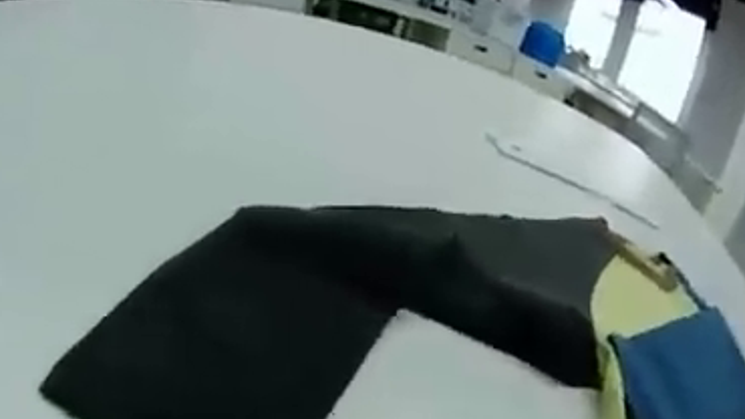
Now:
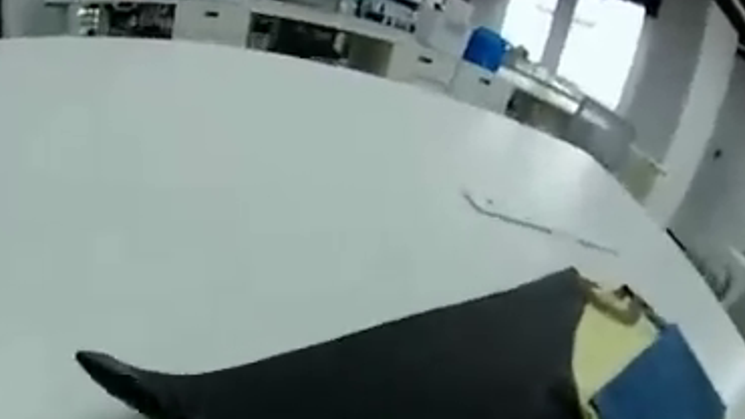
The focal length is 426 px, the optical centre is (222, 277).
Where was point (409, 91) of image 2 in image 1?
[457, 62]
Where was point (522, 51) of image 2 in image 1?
[583, 55]
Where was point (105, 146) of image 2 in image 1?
[121, 68]
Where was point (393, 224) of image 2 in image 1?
[401, 145]
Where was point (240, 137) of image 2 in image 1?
[257, 69]
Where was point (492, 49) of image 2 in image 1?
[550, 45]
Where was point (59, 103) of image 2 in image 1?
[89, 40]
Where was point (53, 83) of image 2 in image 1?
[88, 27]
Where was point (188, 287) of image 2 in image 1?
[160, 166]
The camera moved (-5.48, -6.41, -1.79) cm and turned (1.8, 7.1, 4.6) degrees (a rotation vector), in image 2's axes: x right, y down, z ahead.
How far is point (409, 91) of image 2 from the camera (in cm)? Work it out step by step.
Same point in image 1: (457, 62)
Lens distortion: too large to triangulate
Depth by eye ≈ 83.3 cm
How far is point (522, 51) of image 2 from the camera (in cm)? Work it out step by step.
Same point in image 1: (583, 55)
Lens distortion: too large to triangulate
Depth by eye ≈ 389.9 cm
